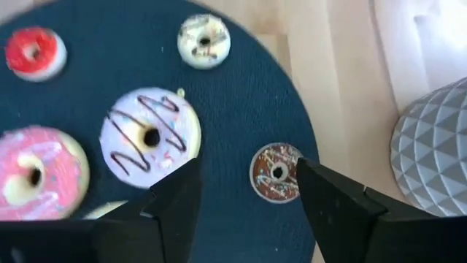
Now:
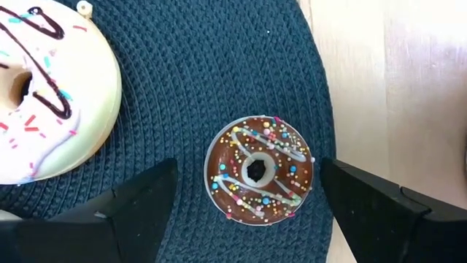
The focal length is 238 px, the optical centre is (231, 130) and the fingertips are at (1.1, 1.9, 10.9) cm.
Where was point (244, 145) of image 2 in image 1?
[271, 159]
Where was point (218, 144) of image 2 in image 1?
[258, 159]
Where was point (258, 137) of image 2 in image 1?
[278, 154]
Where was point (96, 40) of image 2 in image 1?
[190, 110]
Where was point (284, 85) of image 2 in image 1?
[287, 125]
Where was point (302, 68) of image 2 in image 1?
[296, 115]
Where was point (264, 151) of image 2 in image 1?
[282, 162]
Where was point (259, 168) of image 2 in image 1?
[279, 171]
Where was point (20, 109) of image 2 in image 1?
[160, 147]
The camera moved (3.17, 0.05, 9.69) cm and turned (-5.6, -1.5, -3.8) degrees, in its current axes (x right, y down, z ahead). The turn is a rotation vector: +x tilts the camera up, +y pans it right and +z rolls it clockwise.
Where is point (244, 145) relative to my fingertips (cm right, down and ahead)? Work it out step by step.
Match in image 1: (271, 159)
Lens distortion: small
Corrected for the turn = (271, 159) rotated by (5.6, 1.5, 3.8) degrees = (276, 138)
Disparity in x = 276 - 244 = 32 px
Pixels from centre = 276 - 231 = 45 px
Depth = (focal length · move right - pixels from centre · move ahead) / disparity = (238 · 3.17 - 45 · 9.69) / 32 = (754.46 - 436.05) / 32 = 318.41 / 32 = 10.0 cm
Right of the camera = (x - centre x) · depth / focal length = (244 - 231) · 10.0 / 238 = 0.5 cm
Down from the camera = (y - centre y) · depth / focal length = (145 - 130) · 10.0 / 238 = 0.6 cm
From the fingertips = (right, down, depth) - fingertips = (0.5, 0.6, 10.0) - (1.1, 1.9, 10.9) = (-0.6, -1.3, -0.9) cm
Is that point where the fingertips would close? maybe
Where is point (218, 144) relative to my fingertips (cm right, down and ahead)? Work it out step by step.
Match in image 1: (258, 159)
Lens distortion: small
Corrected for the turn = (258, 159) rotated by (5.6, 1.5, 3.8) degrees = (263, 138)
Disparity in x = 263 - 218 = 45 px
Pixels from centre = 263 - 231 = 32 px
Depth = (focal length · move right - pixels from centre · move ahead) / disparity = (238 · 3.17 - 32 · 9.69) / 45 = (754.46 - 310.08) / 45 = 444.38 / 45 = 9.9 cm
Right of the camera = (x - centre x) · depth / focal length = (218 - 231) · 9.9 / 238 = -0.5 cm
Down from the camera = (y - centre y) · depth / focal length = (144 - 130) · 9.9 / 238 = 0.6 cm
From the fingertips = (right, down, depth) - fingertips = (-0.5, 0.6, 9.9) - (1.1, 1.9, 10.9) = (-1.6, -1.3, -1.0) cm
Is that point where the fingertips would close? maybe
